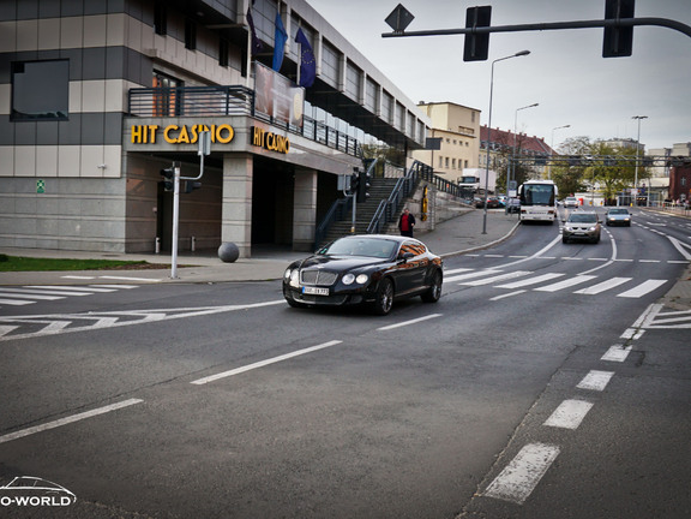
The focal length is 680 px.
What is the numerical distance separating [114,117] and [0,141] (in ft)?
19.0

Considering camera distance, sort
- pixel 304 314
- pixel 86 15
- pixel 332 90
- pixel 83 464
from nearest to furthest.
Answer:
pixel 83 464 < pixel 304 314 < pixel 86 15 < pixel 332 90

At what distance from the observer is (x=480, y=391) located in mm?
6863

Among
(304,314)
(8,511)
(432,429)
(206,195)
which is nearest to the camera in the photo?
(8,511)

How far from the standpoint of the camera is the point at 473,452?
4933mm

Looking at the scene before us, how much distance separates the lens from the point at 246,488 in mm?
4134

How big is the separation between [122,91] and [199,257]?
693 centimetres

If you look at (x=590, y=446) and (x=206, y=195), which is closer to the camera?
(x=590, y=446)

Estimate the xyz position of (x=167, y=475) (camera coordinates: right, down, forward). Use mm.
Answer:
(-1132, 1369, 4323)

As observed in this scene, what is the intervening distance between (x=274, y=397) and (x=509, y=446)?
230 centimetres

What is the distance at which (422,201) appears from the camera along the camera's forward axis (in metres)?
42.1

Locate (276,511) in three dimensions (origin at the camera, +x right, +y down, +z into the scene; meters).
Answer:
(-0.39, 1.41, 3.81)

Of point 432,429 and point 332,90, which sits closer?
point 432,429

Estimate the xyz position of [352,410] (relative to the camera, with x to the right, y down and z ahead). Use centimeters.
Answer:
(6, 133, 598)

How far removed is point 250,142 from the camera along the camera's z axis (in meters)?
25.1

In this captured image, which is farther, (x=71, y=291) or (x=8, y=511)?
(x=71, y=291)

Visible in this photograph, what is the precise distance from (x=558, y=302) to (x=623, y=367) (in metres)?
7.35

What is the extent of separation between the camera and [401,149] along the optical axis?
6439cm

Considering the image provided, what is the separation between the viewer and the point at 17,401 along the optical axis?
5.96 metres

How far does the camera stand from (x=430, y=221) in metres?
44.4

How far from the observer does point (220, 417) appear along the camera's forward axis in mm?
5658

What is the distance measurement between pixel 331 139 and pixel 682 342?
108 ft

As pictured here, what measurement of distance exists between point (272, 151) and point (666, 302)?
53.2 ft
